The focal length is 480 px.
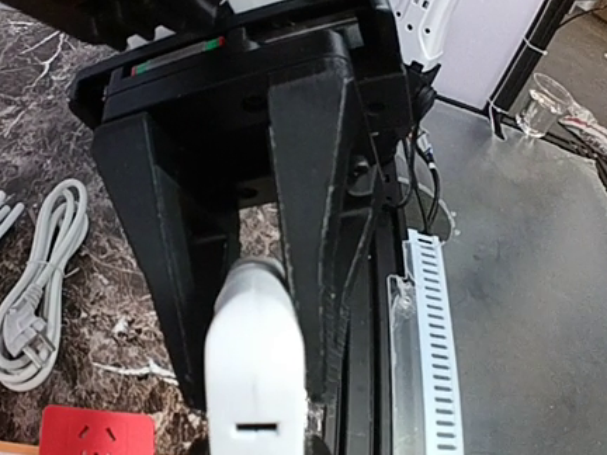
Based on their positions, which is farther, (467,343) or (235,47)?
(467,343)

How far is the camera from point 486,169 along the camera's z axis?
2.186ft

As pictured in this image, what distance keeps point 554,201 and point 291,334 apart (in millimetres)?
714

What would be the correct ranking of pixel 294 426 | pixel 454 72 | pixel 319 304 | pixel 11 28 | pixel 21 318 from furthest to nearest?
pixel 454 72, pixel 11 28, pixel 21 318, pixel 319 304, pixel 294 426

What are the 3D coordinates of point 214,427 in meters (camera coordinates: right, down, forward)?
(-0.015, 0.034, 0.077)

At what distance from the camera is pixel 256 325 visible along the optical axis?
3.10 inches

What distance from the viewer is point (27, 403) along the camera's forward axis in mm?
286

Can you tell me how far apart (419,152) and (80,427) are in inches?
19.86

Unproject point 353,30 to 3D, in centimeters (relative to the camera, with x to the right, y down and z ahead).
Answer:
(1.4, -5.3, 12.3)

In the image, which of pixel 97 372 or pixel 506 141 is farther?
pixel 506 141

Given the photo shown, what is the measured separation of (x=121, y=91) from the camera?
12.7cm

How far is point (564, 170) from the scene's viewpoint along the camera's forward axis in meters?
0.759

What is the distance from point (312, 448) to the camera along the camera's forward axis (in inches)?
3.39

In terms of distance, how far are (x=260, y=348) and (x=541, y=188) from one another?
0.721 meters

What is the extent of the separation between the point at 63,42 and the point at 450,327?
1.971ft

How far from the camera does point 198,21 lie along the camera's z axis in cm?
10.2

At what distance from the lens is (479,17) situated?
66.6 cm
